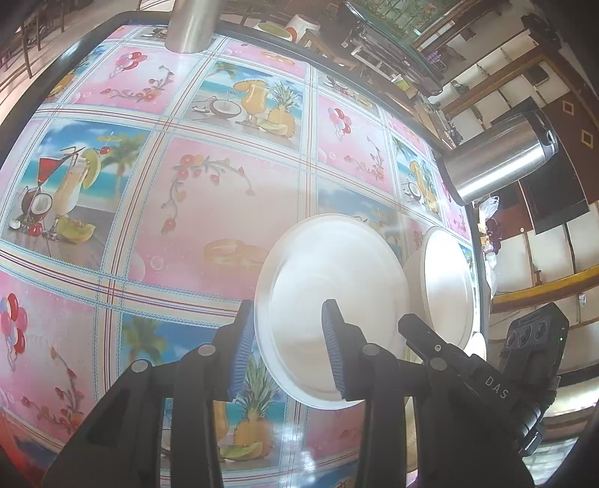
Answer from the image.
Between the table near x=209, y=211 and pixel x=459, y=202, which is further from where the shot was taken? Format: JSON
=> {"value": "pixel x=459, y=202"}
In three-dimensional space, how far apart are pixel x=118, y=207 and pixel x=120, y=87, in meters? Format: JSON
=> {"value_m": 0.147}
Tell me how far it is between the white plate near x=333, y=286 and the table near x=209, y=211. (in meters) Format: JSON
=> {"value_m": 0.114}
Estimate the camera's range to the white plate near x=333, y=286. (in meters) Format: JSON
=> {"value_m": 0.181}
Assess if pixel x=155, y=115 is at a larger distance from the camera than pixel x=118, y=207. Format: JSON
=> {"value": true}
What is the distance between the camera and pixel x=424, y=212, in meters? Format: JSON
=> {"value_m": 0.311}
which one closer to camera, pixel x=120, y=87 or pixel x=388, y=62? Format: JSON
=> {"value": "pixel x=120, y=87"}
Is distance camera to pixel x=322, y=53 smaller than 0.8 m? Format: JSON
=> {"value": false}
